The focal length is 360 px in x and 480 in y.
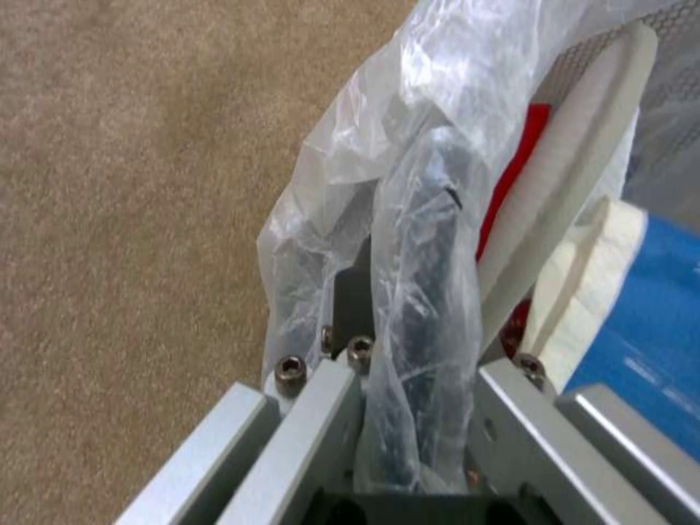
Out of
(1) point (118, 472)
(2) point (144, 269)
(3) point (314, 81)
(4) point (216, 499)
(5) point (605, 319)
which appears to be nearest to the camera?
(4) point (216, 499)

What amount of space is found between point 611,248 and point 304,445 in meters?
0.129

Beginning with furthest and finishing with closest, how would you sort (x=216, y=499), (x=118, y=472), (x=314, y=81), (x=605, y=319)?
(x=314, y=81) → (x=118, y=472) → (x=605, y=319) → (x=216, y=499)

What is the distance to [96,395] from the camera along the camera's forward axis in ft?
0.967

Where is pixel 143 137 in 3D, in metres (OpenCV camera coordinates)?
(-0.214, -0.100, 0.370)

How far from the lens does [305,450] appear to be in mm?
68

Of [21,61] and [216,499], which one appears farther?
[21,61]

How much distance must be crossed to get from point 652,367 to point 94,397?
1.204 feet

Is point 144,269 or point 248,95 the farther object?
point 248,95

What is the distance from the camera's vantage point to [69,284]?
0.308 m

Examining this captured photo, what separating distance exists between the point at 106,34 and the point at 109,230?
186 mm

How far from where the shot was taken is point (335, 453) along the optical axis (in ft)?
0.264

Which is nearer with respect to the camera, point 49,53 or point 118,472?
point 118,472

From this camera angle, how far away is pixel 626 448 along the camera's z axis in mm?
69

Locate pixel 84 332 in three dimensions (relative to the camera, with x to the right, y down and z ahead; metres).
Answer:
(-0.226, 0.044, 0.303)

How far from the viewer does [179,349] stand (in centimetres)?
32.6

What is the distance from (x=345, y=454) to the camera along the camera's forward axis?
0.089 meters

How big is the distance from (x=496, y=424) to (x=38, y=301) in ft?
1.195

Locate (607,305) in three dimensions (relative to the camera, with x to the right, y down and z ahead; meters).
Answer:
(0.099, 0.012, 0.135)

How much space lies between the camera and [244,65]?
44.4 cm

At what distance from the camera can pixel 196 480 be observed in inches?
2.45

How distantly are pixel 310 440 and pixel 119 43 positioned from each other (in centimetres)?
46.1

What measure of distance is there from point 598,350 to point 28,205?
1.393 ft
